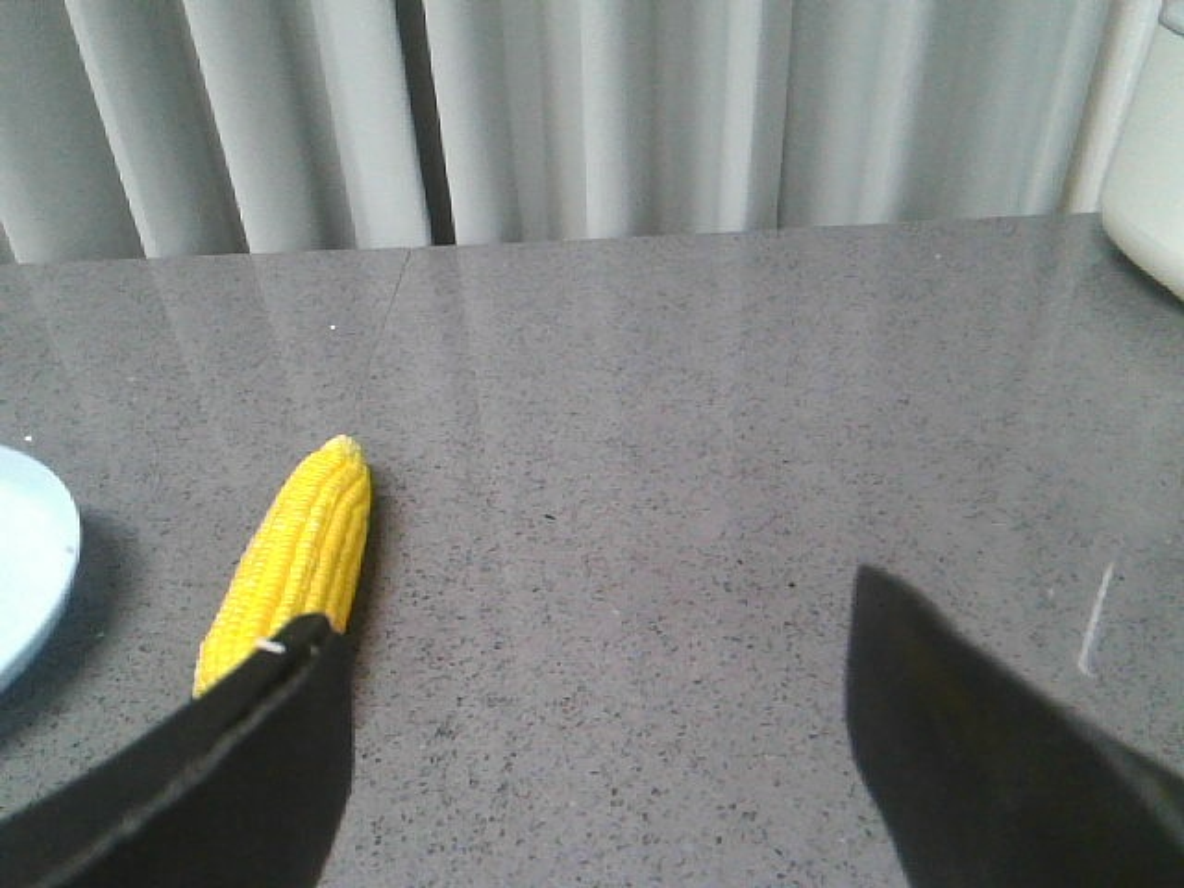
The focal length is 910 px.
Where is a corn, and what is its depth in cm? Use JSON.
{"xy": [302, 559], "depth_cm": 38.1}
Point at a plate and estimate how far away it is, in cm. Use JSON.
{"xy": [39, 513], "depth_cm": 46.1}
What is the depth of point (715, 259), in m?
0.714
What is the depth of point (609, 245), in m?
0.747
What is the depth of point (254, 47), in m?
0.693
